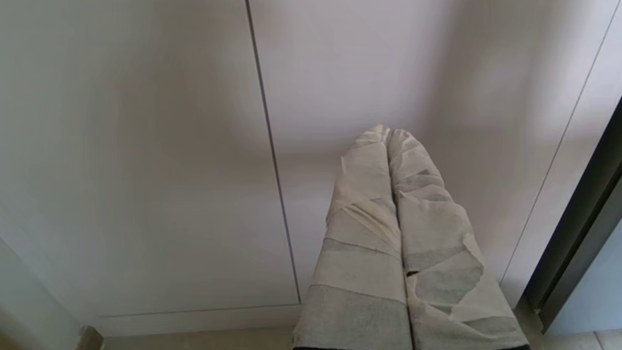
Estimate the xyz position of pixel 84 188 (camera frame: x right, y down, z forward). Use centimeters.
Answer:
(-35.2, 2.1, 73.5)

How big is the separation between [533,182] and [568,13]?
1.032ft

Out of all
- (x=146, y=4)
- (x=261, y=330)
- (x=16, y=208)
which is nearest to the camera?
(x=146, y=4)

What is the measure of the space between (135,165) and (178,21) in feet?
0.836

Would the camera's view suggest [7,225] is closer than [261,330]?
Yes

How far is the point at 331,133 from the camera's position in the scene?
0.679 m

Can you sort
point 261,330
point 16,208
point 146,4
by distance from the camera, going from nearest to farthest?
point 146,4, point 16,208, point 261,330

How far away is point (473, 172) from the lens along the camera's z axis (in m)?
0.747

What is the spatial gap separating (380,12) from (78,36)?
0.358 meters

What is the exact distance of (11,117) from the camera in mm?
634

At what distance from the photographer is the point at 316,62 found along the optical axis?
592mm

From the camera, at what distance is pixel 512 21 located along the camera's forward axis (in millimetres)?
555

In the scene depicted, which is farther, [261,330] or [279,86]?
[261,330]

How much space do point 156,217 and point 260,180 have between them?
0.197 meters

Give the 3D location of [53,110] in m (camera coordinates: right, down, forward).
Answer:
(-0.343, -0.086, 0.631)

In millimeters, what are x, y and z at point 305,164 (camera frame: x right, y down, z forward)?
(-12, -18, 723)

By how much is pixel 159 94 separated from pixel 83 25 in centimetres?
11.6

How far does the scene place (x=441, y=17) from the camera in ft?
1.801

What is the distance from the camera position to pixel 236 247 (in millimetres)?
868

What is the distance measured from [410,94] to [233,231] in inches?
15.90

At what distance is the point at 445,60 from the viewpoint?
0.594 metres

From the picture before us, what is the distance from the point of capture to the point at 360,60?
591 mm

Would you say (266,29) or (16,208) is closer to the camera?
(266,29)
